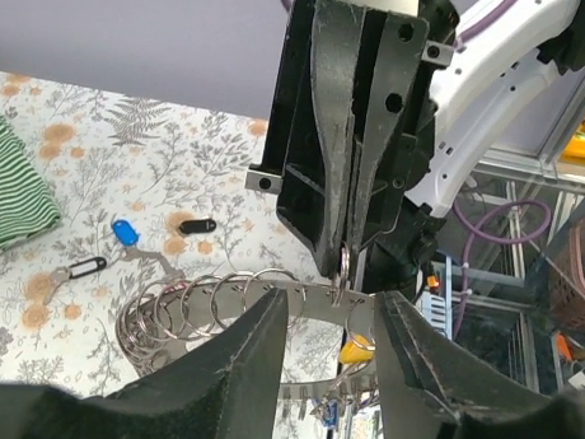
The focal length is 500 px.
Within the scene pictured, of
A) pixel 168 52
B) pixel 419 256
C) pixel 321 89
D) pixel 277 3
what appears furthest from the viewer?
pixel 168 52

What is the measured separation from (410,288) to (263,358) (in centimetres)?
53.8

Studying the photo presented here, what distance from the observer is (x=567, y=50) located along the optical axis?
44.4 centimetres

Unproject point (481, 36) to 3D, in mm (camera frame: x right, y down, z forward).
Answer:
(153, -148, 391)

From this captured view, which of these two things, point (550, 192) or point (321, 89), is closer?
point (321, 89)

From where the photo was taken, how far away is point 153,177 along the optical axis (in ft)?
2.424

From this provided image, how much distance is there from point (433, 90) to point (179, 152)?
490 mm

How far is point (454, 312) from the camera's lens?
0.618 metres

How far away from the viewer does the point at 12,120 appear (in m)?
0.803

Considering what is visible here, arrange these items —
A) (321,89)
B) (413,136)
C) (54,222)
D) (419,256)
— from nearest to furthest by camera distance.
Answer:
1. (321,89)
2. (413,136)
3. (419,256)
4. (54,222)

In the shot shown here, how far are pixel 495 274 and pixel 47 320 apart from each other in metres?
0.565

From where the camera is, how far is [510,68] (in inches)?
18.75

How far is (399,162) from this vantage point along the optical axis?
236mm

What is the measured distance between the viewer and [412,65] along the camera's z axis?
208mm

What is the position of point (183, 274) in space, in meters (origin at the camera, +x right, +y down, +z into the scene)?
(-0.135, 0.069, 0.634)

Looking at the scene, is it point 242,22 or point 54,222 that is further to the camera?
point 242,22

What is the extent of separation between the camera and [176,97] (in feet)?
2.954

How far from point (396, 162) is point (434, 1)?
11.6 centimetres

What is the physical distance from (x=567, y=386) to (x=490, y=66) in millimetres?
402

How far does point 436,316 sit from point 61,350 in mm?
440

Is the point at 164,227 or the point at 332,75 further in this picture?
the point at 164,227

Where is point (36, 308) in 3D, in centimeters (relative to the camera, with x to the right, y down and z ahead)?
(-29.5, 10.4, 59.5)

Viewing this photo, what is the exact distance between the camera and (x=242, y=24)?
2.545 feet
